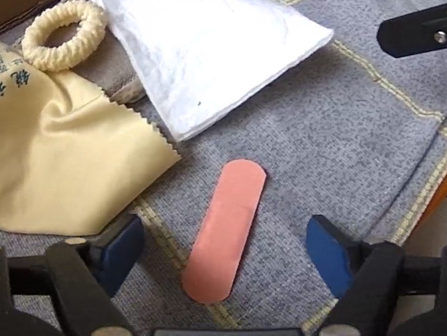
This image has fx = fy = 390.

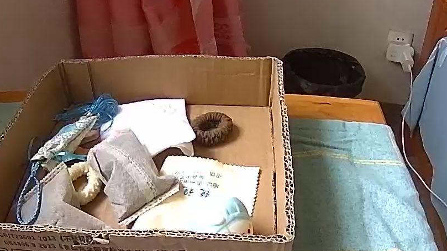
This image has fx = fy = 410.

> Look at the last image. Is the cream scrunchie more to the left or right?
left
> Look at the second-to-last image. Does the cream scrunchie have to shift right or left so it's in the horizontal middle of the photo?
right
